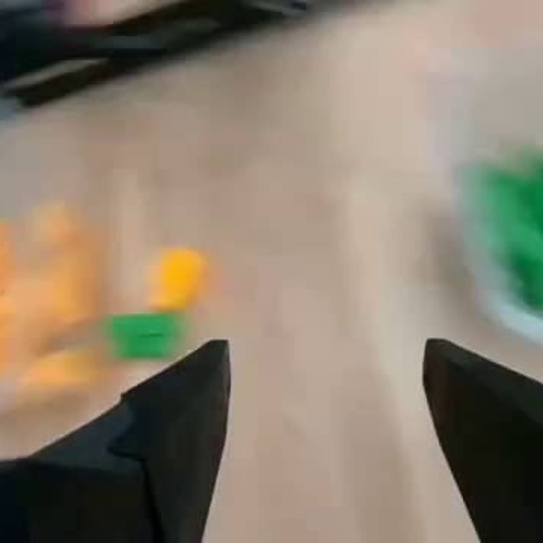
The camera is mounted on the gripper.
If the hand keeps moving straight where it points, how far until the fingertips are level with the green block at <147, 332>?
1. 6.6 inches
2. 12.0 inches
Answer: 2. 12.0 inches
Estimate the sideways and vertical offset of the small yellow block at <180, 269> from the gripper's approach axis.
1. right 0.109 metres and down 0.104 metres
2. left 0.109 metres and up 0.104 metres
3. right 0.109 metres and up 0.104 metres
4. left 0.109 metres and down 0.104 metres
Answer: 4. left 0.109 metres and down 0.104 metres
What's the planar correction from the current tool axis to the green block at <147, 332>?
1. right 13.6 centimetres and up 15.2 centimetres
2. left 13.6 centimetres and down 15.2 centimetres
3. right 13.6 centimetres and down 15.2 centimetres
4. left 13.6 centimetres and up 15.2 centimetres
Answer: 2. left 13.6 centimetres and down 15.2 centimetres
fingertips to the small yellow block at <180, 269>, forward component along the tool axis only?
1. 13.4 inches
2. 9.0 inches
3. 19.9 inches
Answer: 1. 13.4 inches
